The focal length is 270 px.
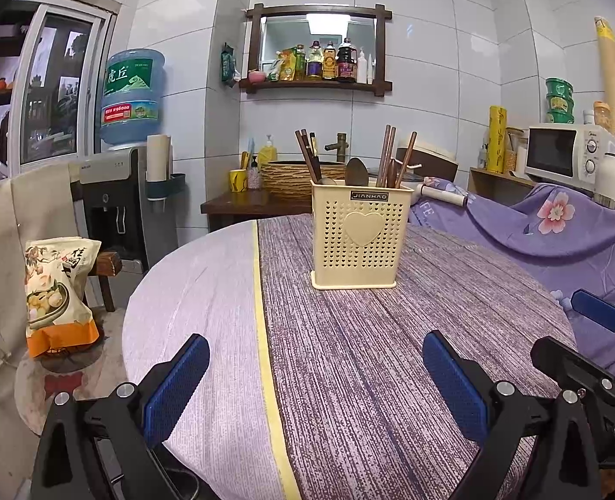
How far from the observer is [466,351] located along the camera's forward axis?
0.253m

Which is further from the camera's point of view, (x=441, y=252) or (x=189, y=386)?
(x=441, y=252)

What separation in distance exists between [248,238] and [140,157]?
569 mm

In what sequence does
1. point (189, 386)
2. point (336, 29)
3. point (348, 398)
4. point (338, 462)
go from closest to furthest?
point (189, 386) < point (338, 462) < point (348, 398) < point (336, 29)

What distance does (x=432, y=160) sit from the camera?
103.5 cm

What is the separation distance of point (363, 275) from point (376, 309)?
62 mm

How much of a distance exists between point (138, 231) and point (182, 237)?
0.939 feet

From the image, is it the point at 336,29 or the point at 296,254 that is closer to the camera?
the point at 296,254

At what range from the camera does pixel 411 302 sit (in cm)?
36.0

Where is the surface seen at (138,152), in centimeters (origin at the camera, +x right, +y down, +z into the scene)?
(-58.3, -33.8, 73.8)

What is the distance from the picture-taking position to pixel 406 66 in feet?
3.572

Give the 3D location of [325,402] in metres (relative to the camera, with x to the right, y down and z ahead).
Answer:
(0.015, 0.133, 0.204)

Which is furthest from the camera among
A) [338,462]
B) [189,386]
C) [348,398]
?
[348,398]

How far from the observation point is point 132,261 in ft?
2.762

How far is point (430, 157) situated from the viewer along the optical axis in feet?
3.383

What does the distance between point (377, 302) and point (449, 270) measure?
202mm

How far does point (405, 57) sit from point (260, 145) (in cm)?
93.0

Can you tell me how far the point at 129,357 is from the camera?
0.231 meters

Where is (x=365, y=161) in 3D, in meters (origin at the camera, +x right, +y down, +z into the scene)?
(0.299, -0.461, 1.304)

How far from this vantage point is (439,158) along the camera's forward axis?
1.031 m

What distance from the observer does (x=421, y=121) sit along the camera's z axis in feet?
3.915

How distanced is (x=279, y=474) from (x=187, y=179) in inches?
43.19

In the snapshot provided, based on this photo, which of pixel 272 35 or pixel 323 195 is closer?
pixel 323 195
